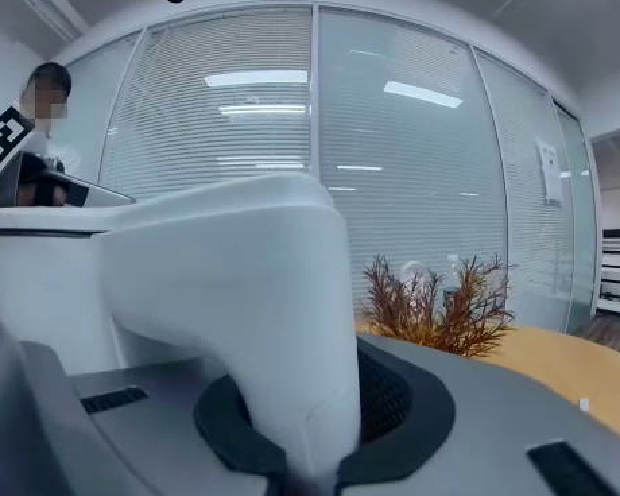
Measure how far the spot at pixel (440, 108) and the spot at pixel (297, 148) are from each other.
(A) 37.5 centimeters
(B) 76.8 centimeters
B
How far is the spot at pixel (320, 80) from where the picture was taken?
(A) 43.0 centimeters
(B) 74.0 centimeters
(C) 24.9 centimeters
B
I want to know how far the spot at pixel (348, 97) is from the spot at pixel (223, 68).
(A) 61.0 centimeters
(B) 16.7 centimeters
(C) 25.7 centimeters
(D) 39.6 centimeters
A
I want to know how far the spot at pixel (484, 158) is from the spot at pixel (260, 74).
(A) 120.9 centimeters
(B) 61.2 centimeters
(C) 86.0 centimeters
A
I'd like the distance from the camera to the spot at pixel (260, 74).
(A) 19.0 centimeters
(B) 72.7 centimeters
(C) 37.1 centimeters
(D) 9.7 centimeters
B
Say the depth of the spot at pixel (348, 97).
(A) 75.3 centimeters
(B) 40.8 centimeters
A
